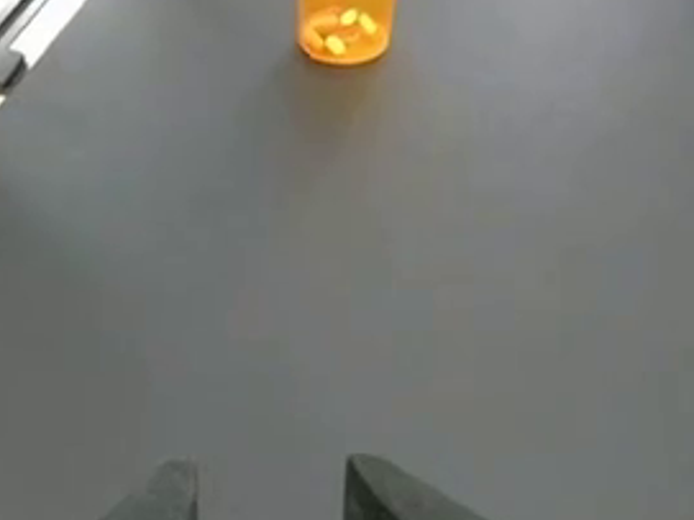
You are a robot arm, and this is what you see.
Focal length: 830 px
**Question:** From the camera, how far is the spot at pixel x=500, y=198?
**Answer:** 29.9 centimeters, roughly.

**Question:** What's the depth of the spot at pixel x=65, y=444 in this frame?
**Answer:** It's about 21.5 centimeters away.

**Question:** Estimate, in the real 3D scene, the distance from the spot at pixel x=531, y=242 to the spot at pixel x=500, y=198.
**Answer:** Close to 2.2 centimeters.

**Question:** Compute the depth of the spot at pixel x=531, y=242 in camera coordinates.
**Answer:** Maybe 28.4 centimeters.

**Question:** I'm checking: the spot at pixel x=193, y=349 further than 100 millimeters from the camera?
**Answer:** yep

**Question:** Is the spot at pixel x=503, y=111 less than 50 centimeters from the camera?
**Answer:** yep

